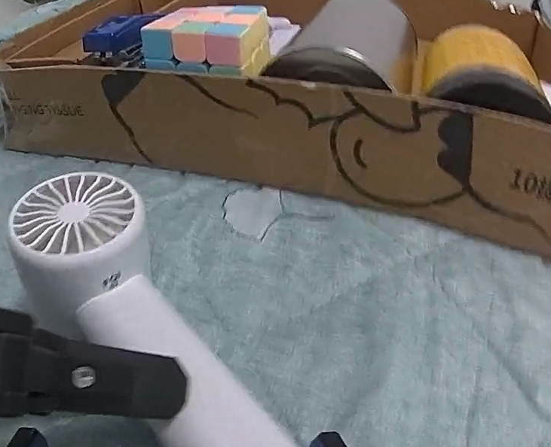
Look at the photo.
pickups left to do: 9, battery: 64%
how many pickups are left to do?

there are 9 pickups left to do.

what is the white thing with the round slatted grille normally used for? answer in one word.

cooling

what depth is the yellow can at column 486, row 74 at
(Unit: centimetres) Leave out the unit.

20.2

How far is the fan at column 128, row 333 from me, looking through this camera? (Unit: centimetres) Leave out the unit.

13.7

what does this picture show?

a white handheld fan lies on a light blue-green cloth in front of an open cardboard box holding a pastel puzzle cube and a couple of cylinders, with part of a black gripper at the edge.

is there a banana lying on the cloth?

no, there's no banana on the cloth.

